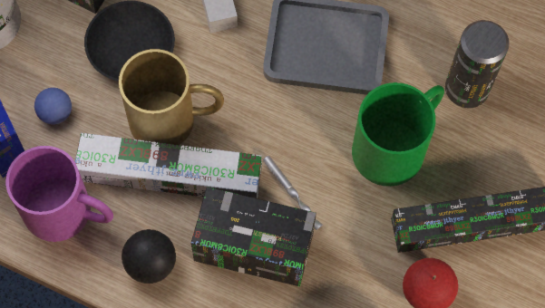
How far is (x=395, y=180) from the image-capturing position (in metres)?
1.457

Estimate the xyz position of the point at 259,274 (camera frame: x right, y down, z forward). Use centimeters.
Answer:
(-1.4, 13.3, 142.1)

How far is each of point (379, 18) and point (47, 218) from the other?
47.2 centimetres

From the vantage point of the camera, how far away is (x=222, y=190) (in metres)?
1.392

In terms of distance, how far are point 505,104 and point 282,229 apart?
328 millimetres

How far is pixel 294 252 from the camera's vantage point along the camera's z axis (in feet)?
4.490

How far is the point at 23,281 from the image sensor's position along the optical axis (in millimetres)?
2109

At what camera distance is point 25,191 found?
56.99 inches

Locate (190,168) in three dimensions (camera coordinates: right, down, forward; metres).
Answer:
(-0.091, 0.016, 1.435)

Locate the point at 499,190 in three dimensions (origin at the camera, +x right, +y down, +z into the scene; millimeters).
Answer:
(261, 42, 1473)

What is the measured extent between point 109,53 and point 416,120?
0.374m

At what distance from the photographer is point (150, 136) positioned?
144.6cm

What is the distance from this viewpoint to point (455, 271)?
143.9 centimetres

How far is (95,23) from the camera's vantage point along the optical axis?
1519mm

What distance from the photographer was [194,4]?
1.553m
